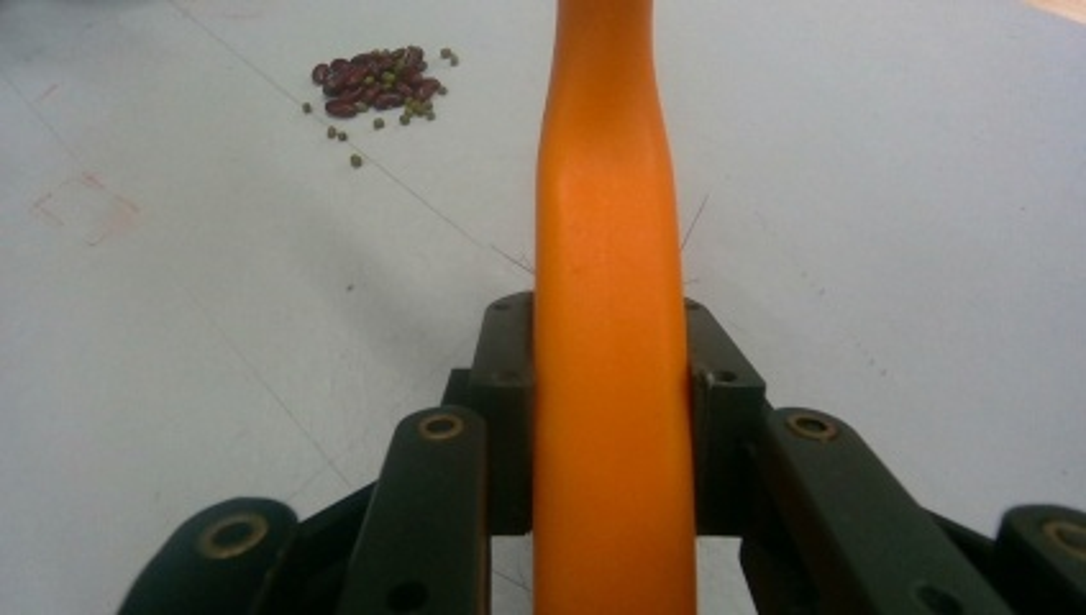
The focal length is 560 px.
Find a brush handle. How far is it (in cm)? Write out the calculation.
Pixel: (613, 257)
Edges: (534, 307), (682, 307)
Apparent span = 682 − 534 = 148 px
True span ≈ 2.3 cm
Depth = focal length × true span ÷ apparent span = 560 × 2.3 ÷ 148 = 8.7 cm
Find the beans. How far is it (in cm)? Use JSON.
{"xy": [377, 80], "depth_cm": 26.9}
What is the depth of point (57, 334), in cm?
20.7
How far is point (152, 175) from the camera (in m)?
0.247
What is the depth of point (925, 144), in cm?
24.3
